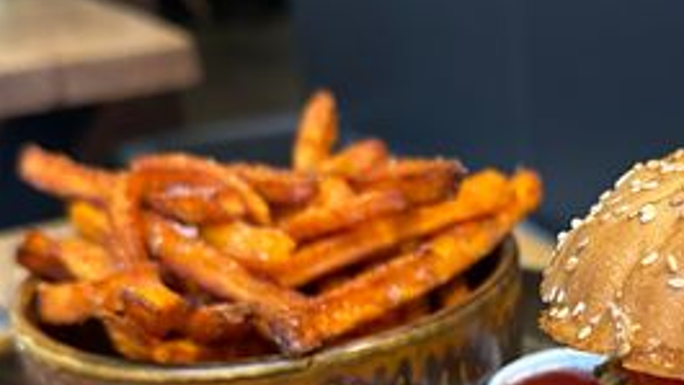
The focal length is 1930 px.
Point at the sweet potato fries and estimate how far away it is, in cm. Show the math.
Location: (264, 246)
Endpoints: (21, 262), (538, 200)
Apparent span = sqrt((538 - 21)^2 + (262 - 200)^2) = 521 px
Real span ≈ 12.4 cm
Distance = focal length * real span / apparent span = 1930 * 12.4 / 521 = 45.9 cm
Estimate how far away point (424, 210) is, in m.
0.475
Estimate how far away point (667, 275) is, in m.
0.357
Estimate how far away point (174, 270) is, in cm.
45.2
